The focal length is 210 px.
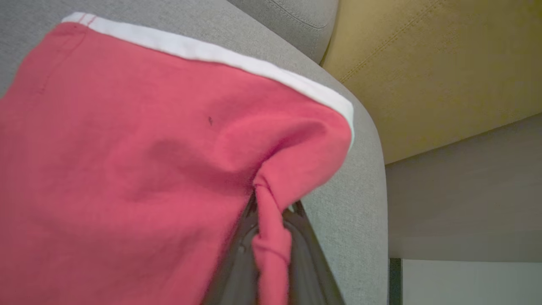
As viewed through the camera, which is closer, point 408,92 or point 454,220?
point 408,92

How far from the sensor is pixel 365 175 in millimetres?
257

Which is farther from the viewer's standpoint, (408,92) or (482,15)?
(408,92)

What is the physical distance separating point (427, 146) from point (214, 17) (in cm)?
46.2

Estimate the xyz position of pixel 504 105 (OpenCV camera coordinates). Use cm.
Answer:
(36.9, -10.1, 31.1)

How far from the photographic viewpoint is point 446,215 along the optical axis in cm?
40.9

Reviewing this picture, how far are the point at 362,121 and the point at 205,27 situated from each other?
0.775ft

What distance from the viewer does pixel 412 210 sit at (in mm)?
471

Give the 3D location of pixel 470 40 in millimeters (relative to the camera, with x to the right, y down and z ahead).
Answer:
(257, -166, 253)

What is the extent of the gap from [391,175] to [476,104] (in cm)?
24.9

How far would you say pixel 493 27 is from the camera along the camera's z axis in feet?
0.76

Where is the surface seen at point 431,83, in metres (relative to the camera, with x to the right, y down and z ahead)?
(0.249, -0.133, 0.315)

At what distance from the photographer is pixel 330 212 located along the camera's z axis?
19.8 cm

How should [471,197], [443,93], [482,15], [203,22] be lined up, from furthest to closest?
[471,197] > [443,93] > [482,15] > [203,22]

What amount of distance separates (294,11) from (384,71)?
0.18 metres

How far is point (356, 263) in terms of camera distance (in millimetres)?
198

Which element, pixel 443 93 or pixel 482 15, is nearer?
pixel 482 15

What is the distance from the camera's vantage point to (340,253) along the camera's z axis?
18.9cm

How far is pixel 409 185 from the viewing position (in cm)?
49.4

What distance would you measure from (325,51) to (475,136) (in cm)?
34.4

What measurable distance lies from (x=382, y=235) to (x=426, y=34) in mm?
271

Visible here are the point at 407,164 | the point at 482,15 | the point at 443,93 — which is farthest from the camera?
the point at 407,164

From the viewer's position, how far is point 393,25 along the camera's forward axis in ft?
0.96
